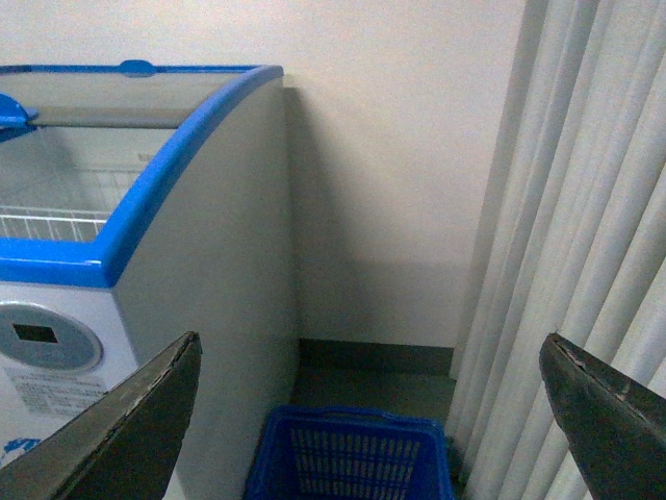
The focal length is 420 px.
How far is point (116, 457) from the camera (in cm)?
6.8
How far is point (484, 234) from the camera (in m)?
0.795
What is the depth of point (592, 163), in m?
0.413
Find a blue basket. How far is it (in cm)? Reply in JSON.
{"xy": [354, 458], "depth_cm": 80.4}
